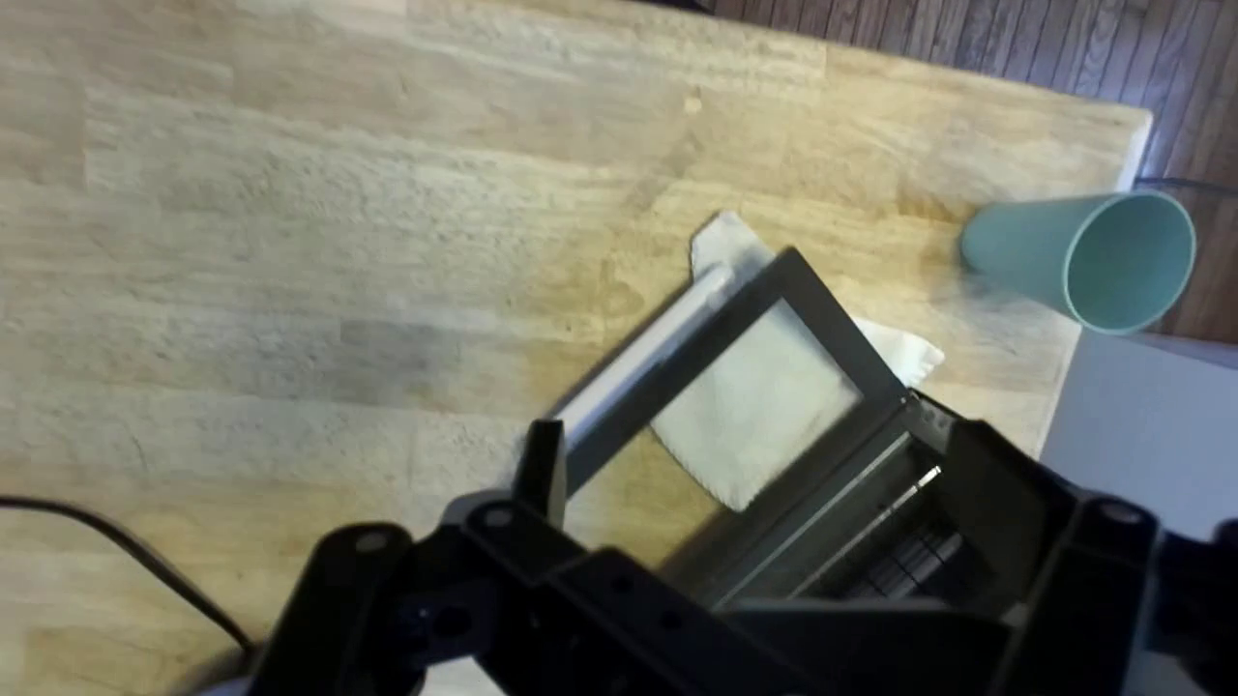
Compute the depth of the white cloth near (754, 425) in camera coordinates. 54.1 cm
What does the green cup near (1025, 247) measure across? 8.5 cm
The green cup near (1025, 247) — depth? 47.4 cm
